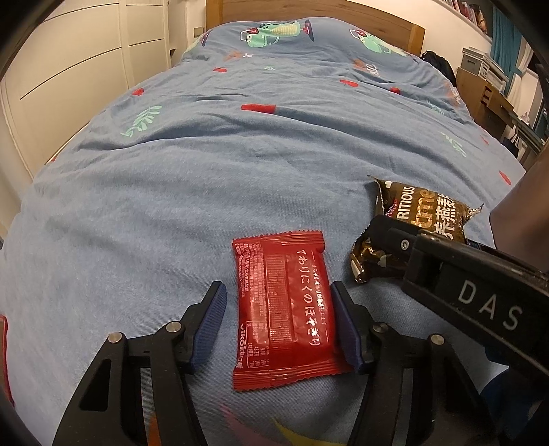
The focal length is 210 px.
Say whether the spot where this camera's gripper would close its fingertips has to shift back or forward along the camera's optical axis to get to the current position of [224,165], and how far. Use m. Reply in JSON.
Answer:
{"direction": "forward", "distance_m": 0.026}

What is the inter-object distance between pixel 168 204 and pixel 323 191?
11.1cm

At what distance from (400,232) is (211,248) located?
0.10m

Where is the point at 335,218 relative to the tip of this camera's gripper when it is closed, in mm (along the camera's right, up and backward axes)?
(39, 44, -5)

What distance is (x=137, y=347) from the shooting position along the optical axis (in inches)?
2.44

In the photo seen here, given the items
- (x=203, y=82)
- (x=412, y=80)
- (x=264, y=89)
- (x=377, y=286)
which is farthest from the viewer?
(x=412, y=80)

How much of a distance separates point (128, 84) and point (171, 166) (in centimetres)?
113.8

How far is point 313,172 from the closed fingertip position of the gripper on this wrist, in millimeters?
92

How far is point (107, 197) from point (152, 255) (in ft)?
0.29

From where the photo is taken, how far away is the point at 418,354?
0.06m

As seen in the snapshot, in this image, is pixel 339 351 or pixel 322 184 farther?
pixel 322 184

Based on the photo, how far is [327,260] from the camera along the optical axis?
0.12 meters

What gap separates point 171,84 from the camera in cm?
38.4

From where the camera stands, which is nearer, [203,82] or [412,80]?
[203,82]

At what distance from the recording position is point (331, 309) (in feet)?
0.31

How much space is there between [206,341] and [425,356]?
0.298ft

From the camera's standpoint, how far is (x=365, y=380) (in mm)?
78

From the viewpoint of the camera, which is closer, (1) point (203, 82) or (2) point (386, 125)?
(2) point (386, 125)

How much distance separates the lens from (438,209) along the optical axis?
0.10 metres

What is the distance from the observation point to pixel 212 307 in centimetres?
9.0

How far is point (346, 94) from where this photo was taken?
29.8 centimetres

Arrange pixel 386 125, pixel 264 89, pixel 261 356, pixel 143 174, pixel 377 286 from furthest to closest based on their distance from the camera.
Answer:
pixel 264 89
pixel 386 125
pixel 143 174
pixel 377 286
pixel 261 356

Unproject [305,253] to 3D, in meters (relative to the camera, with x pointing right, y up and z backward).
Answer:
(0.016, -0.011, -0.110)

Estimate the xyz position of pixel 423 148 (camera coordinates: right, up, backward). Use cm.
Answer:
(18.4, 10.4, -20.1)

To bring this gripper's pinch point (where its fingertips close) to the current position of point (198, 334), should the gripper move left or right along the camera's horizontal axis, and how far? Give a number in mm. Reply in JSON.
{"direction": "left", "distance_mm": 31}

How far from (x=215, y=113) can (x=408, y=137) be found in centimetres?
23.5

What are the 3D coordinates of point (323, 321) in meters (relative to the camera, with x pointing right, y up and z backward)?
(0.021, -0.040, -0.087)
